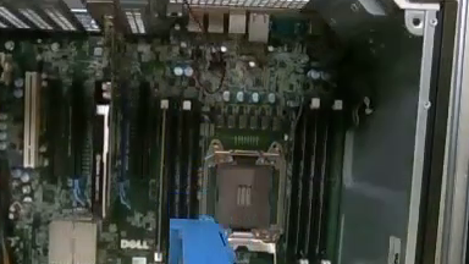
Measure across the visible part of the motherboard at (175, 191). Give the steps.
True span ≈ 31.2 cm
Endpoints: (8, 201), (338, 182)
Apparent span = sqrt((338 - 8)^2 + (201 - 182)^2) = 331 px
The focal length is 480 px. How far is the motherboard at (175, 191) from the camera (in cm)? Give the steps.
Distance from the camera = focal length * true span / apparent span = 480 * 31.2 / 331 = 45.2 cm
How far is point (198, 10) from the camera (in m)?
0.393
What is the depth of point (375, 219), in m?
0.379
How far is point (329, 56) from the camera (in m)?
0.441
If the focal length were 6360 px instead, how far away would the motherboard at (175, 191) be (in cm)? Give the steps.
Distance from the camera = focal length * true span / apparent span = 6360 * 31.2 / 331 = 599.5 cm
